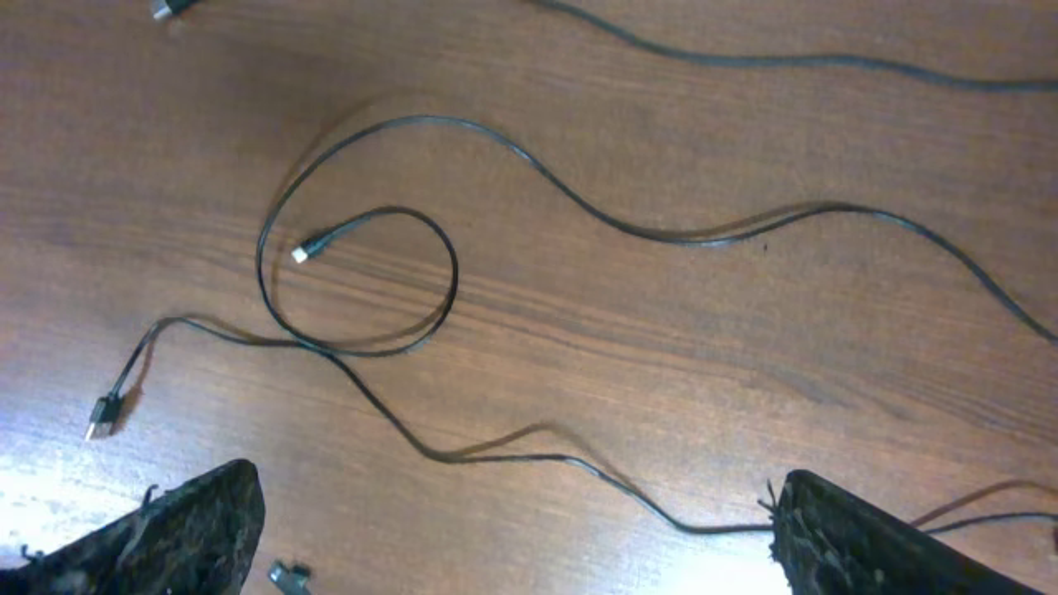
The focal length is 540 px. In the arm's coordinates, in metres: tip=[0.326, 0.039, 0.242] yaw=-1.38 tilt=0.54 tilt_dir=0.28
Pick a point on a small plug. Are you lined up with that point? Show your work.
Small plug: at (108, 404)
Spot straight below the gripper: (546, 393)
Gap right in the picture ≈ -0.295 m
Gap up in the picture ≈ -0.010 m
Picture right, in the arm's axes = (cos(yaw), sin(yaw)) = (cos(-1.38), sin(-1.38)) = (0.190, -0.982)
Picture up, in the arm's axes = (-sin(yaw), cos(yaw)) = (0.982, 0.190)
Move = gap right · picture right + gap up · picture up = -0.295 · (0.190, -0.982) + (-0.010) · (0.982, 0.190) = (-0.066, 0.288) m
Goal = tip + move = (0.326, 0.039) + (-0.066, 0.288) = (0.260, 0.327) m
Distance to move = √((-0.066)² + 0.288²) = 0.295 m
Lined up (within 0.02 m)? 0.295 ≥ 0.02, so no
